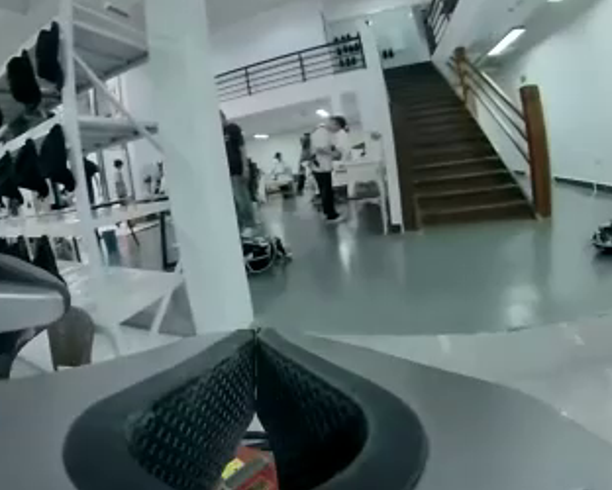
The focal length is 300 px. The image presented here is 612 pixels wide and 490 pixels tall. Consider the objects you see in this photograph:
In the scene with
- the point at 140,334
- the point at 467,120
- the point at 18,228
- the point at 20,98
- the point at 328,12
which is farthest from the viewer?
the point at 328,12

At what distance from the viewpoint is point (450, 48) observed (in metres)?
4.16

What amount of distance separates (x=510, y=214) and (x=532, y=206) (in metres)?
0.24

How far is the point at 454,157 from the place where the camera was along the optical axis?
348.4cm

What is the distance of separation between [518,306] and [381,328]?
2.382ft

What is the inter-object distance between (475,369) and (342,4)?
7014 mm

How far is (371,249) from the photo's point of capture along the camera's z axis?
2.66 metres

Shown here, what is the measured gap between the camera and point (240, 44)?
5734 mm

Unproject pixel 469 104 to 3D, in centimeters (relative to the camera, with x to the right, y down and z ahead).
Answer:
(256.3, -200.5, 397.2)

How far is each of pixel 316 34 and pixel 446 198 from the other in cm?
482.2

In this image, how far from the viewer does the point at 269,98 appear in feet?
19.42

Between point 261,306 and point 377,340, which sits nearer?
point 377,340

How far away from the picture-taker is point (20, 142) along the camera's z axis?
0.90 meters

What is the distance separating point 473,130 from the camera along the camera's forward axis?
144.80 inches

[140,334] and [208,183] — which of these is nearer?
[208,183]

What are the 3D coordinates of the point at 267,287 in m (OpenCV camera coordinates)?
(-0.270, 0.306, 2.147)

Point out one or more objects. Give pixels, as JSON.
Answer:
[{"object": "red vacuum cleaner", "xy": [244, 485]}]

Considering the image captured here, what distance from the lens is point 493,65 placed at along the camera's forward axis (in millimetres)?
4041
